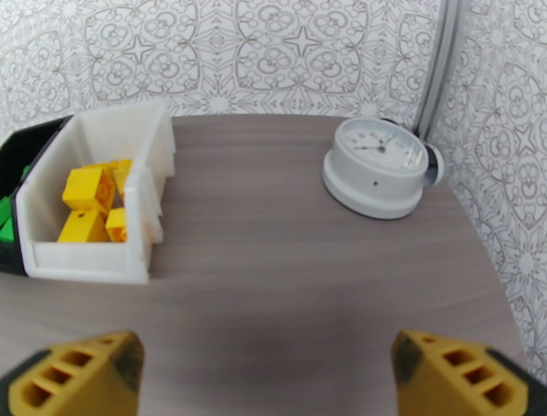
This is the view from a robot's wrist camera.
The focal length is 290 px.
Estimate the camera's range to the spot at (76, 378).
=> 5.1 centimeters
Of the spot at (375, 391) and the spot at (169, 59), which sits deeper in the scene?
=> the spot at (169, 59)
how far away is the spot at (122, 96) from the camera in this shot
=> 39.0 centimeters
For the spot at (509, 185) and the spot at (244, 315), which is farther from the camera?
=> the spot at (509, 185)
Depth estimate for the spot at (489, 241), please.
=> 30.0 centimeters
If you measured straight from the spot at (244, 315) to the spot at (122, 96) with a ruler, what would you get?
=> 39.5 centimeters
